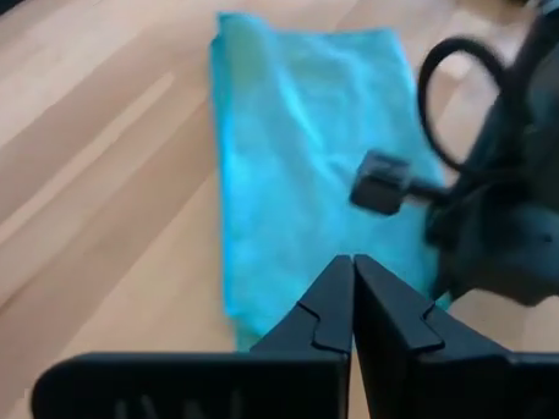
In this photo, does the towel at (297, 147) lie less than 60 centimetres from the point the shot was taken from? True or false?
True.
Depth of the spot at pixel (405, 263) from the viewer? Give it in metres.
Approx. 0.305 metres.
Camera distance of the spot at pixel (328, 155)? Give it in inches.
Approx. 13.5 inches.
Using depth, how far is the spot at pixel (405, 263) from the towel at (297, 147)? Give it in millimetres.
Approx. 133 millimetres.
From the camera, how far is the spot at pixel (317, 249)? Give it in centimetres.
Approx. 30.7 centimetres.
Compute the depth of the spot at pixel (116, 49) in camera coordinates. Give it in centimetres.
Approx. 36.7 centimetres.
